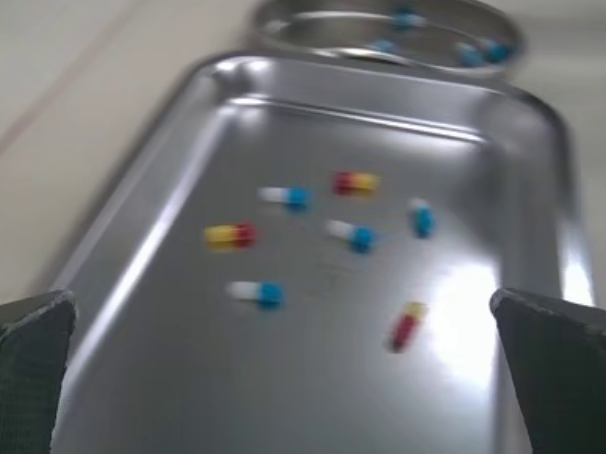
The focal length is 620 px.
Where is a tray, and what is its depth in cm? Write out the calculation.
Location: (340, 19)
Endpoints: (257, 6), (524, 43)
Size in the image = √((524 − 257)² + (43 − 6)²) = 270 px
Real size ≈ 17.6 cm
Depth = focal length × real size ÷ size in the image = 620 × 17.6 ÷ 270 = 40.4 cm
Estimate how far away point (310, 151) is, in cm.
34.1
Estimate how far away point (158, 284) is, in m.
0.273
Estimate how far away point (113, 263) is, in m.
0.272
